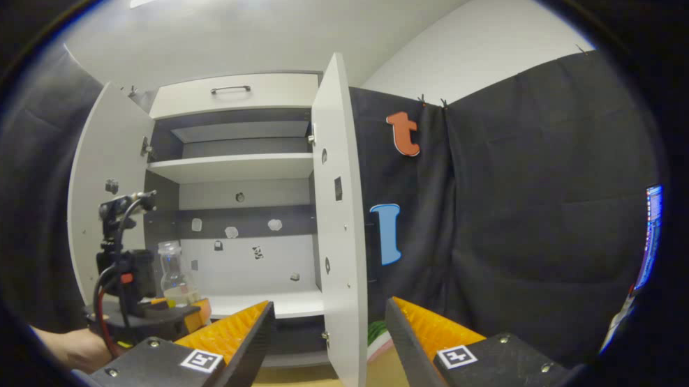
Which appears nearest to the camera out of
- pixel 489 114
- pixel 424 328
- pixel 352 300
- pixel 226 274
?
pixel 424 328

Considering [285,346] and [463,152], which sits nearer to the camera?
[285,346]

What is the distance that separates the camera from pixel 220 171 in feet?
1.977

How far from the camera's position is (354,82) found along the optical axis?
8.467 ft

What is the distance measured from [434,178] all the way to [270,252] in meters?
0.909

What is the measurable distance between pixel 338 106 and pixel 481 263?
1101 millimetres

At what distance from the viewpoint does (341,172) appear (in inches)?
13.80

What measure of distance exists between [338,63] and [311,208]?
570mm

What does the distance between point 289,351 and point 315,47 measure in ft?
8.860

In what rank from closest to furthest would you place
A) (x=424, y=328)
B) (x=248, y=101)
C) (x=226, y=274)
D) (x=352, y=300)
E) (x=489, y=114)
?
1. (x=424, y=328)
2. (x=352, y=300)
3. (x=248, y=101)
4. (x=226, y=274)
5. (x=489, y=114)

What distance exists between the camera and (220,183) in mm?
727

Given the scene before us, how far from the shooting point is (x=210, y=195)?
0.708 m

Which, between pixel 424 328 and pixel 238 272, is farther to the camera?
pixel 238 272

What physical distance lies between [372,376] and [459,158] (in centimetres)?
127.8

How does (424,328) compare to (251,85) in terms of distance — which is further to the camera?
(251,85)

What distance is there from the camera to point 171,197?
595 millimetres

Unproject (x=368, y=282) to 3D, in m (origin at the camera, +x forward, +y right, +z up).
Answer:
(0.946, 0.119, -0.461)

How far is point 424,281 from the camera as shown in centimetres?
105.8

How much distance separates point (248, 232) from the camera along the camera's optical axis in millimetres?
740

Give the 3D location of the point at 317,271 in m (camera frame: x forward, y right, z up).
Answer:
(0.712, -0.088, -0.301)

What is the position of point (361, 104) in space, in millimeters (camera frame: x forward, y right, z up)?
(1083, 97, 525)

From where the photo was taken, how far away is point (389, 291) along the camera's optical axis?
98.6 centimetres

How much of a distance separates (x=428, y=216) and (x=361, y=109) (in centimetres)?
70.8
